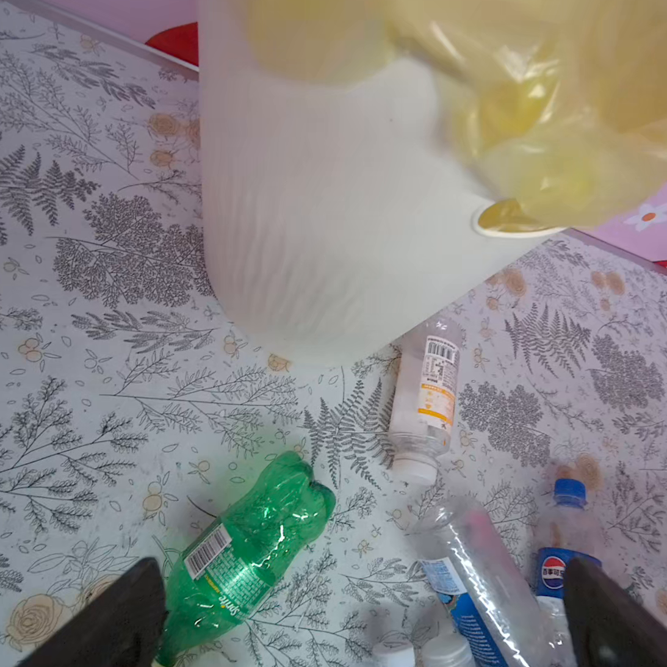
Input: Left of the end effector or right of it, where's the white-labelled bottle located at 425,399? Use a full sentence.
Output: The white-labelled bottle located at 425,399 lies to the gripper's right.
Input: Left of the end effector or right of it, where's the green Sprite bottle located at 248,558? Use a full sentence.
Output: The green Sprite bottle located at 248,558 lies to the gripper's left.
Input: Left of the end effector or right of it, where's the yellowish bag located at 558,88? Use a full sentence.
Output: The yellowish bag located at 558,88 lies to the gripper's right.
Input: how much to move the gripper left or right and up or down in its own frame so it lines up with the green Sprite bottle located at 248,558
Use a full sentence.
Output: To center the green Sprite bottle located at 248,558 on the tool axis, the gripper moves 76 millimetres left and 151 millimetres down.
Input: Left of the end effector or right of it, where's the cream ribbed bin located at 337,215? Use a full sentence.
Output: The cream ribbed bin located at 337,215 lies to the gripper's left.
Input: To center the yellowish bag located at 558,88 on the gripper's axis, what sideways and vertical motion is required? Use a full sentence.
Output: The in-plane displacement from the gripper axis to the yellowish bag located at 558,88 amounts to 53 millimetres right and 96 millimetres up.
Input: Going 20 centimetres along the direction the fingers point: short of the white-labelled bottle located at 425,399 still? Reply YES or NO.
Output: YES
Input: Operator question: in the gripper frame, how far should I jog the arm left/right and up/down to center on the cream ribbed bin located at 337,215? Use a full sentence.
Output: In the end effector's frame, pointing the fingers straight at the cream ribbed bin located at 337,215 calls for a shift of 12 millimetres left and 53 millimetres up.
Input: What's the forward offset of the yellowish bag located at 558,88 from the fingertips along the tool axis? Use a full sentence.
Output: The fingertips would draw level with the yellowish bag located at 558,88 after a forward move of 65 millimetres.
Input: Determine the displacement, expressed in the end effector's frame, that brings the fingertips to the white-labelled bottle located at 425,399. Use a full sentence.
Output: The hand-frame displacement from the fingertips to the white-labelled bottle located at 425,399 is 57 millimetres right, 121 millimetres down and 252 millimetres forward.
